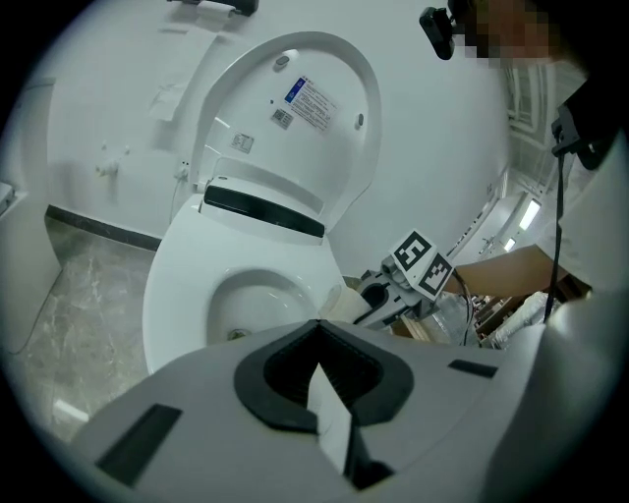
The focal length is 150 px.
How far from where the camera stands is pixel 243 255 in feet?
0.875

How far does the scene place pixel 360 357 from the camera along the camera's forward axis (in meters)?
0.064

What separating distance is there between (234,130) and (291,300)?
460 mm

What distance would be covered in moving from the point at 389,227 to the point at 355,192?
2.174ft

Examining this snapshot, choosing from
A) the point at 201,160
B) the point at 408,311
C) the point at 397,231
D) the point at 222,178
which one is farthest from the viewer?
the point at 397,231

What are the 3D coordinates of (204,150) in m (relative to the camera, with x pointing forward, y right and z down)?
(0.229, -0.227, -0.206)

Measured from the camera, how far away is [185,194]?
1.442 ft

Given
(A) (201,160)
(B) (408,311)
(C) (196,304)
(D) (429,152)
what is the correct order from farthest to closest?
(D) (429,152), (A) (201,160), (B) (408,311), (C) (196,304)

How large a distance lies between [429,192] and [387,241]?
0.467m

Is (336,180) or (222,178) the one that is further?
(336,180)

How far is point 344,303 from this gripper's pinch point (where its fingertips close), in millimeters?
123

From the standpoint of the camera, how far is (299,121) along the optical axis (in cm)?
29.5

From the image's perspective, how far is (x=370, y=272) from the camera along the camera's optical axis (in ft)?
3.932

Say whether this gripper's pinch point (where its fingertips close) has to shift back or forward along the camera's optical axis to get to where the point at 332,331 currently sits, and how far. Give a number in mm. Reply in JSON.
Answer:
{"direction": "back", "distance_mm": 19}

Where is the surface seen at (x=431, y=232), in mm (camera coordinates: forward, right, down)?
(1176, 1095, -171)

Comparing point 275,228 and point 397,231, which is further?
point 397,231

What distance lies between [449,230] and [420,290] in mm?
1772

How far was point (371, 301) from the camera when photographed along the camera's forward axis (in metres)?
0.270

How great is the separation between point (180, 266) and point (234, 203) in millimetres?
156

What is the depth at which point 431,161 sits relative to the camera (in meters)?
0.675

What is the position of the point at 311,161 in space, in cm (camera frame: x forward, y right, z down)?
(36.0, -1.1, -23.7)

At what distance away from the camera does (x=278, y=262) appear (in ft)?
1.025

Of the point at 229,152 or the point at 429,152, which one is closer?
the point at 229,152

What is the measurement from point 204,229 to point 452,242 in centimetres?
240.0

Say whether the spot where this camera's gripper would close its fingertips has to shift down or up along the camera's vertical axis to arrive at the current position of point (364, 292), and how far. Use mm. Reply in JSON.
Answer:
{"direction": "down", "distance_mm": 27}

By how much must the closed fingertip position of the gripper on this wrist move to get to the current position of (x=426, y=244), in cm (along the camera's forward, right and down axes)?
(7.0, 14.7, -6.2)

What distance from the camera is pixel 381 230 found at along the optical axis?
0.933 meters
